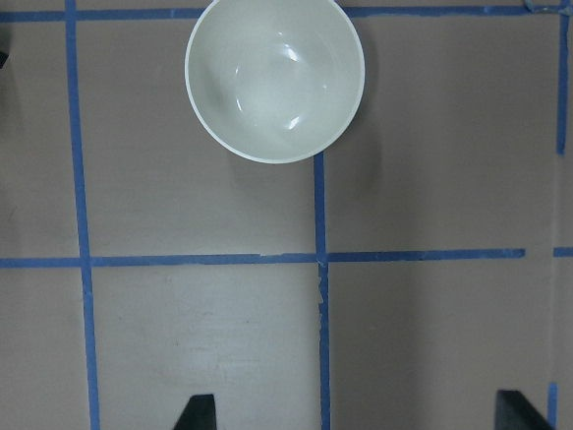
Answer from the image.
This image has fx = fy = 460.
- Per the end effector's camera, does it need to go up or down to point at the bowl at <276, 66>?
- up
- In gripper-forward terms, how far away is the bowl at <276, 66> from the tips in cm? No need to be exact.
- about 30 cm
- The bowl at <276, 66> - right of the hand or not? True or false?
- false
